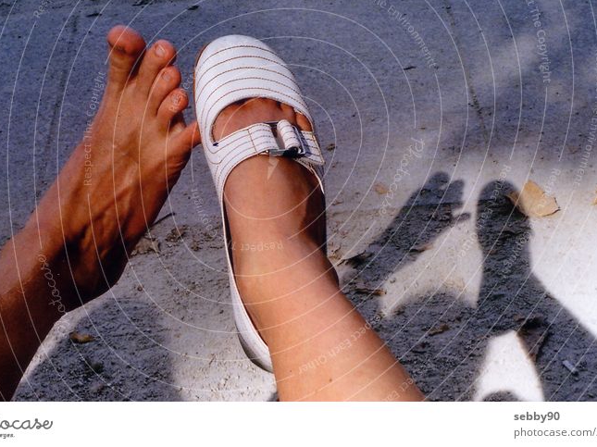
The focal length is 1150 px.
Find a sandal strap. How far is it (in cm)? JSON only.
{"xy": [264, 146], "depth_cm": 84.2}
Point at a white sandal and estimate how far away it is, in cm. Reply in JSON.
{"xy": [286, 140], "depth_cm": 84.5}
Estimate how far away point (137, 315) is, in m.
0.883
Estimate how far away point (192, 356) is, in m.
0.861
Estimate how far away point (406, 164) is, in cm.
94.5
